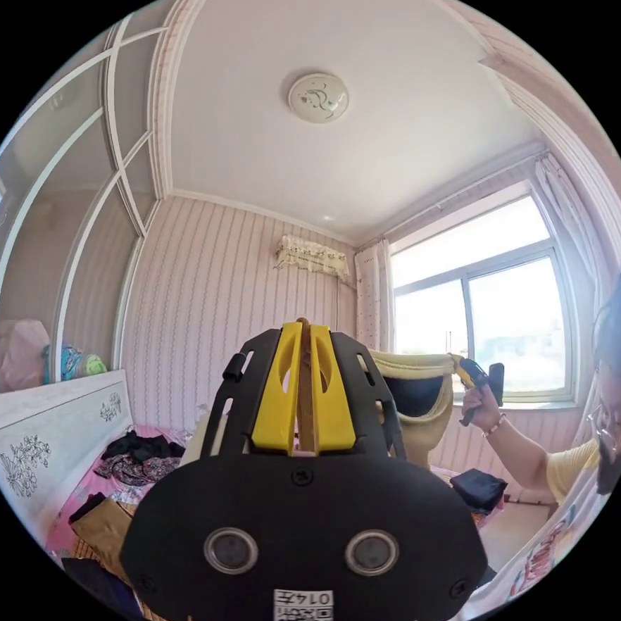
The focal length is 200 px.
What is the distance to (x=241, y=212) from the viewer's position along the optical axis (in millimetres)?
2290

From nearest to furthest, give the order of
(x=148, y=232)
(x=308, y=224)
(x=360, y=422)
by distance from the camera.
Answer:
1. (x=360, y=422)
2. (x=148, y=232)
3. (x=308, y=224)

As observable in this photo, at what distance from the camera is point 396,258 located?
2801 millimetres

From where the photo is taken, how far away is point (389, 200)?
7.091 ft

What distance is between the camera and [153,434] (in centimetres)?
116.4

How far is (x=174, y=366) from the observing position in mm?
1640

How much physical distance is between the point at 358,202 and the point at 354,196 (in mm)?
123

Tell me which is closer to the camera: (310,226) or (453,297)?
(453,297)

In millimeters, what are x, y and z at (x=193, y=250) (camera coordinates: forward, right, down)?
(1928, -1290, -679)

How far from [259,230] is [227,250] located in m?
0.515

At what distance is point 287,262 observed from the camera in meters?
2.438

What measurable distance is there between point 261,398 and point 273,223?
9.008ft

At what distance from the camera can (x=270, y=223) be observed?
8.128ft

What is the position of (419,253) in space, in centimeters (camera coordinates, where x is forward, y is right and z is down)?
(243.5, 149.7, -80.5)

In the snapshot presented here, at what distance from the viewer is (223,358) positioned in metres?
1.905

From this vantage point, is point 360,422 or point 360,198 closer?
point 360,422

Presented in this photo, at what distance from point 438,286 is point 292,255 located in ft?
6.045

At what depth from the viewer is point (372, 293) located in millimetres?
2730

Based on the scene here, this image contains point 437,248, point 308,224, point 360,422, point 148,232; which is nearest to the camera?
point 360,422

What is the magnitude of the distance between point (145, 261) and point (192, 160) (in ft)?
3.860

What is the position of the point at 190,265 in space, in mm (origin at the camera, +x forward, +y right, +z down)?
(1885, -1293, -493)

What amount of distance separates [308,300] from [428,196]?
2.037 meters
